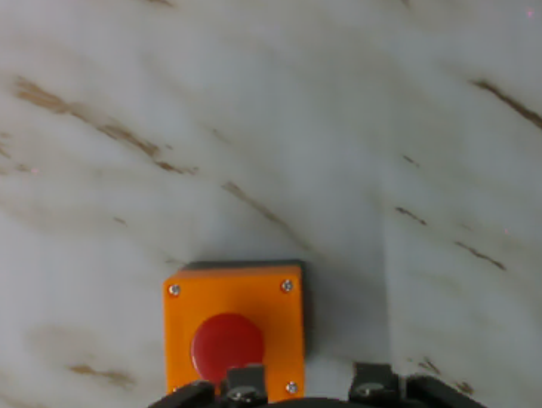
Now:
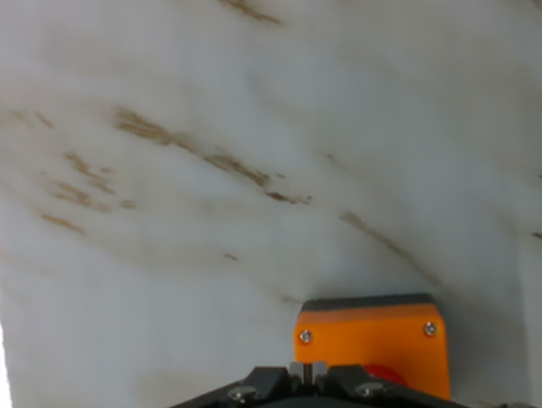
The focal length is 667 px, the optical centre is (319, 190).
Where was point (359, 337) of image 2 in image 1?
[220, 290]
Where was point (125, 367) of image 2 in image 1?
[16, 320]
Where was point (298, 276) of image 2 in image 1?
[182, 240]
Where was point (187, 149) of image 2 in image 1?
[82, 119]
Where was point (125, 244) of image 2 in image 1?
[20, 205]
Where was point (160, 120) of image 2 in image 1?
[58, 91]
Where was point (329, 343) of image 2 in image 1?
[196, 296]
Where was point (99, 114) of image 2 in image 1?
[1, 83]
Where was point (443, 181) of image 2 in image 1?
[317, 158]
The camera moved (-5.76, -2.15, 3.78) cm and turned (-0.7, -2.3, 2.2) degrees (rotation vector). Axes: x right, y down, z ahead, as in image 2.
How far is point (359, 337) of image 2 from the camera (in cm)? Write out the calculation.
Match in image 1: (220, 290)
Lens distortion: small
Without the rotation = (220, 290) rotated by (0.7, 2.3, -2.2) degrees = (251, 284)
Disparity in x = 251 - 359 = -108 px
Pixels from centre = 251 - 319 = -68 px
Depth = (focal length * move right - pixels from centre * move ahead) / disparity = (667 * (-5.76) - (-68) * 3.78) / (-108) = (-3841.92 - (-257.04)) / (-108) = -3584.88 / (-108) = 33.2 cm
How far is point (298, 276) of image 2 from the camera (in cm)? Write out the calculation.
Match in image 1: (182, 240)
Lens distortion: small
Without the rotation = (182, 240) rotated by (0.7, 2.3, -2.2) degrees = (212, 236)
Disparity in x = 212 - 298 = -86 px
Pixels from centre = 212 - 319 = -107 px
Depth = (focal length * move right - pixels from centre * move ahead) / disparity = (667 * (-5.76) - (-107) * 3.78) / (-86) = (-3841.92 - (-404.46)) / (-86) = -3437.46 / (-86) = 40.0 cm
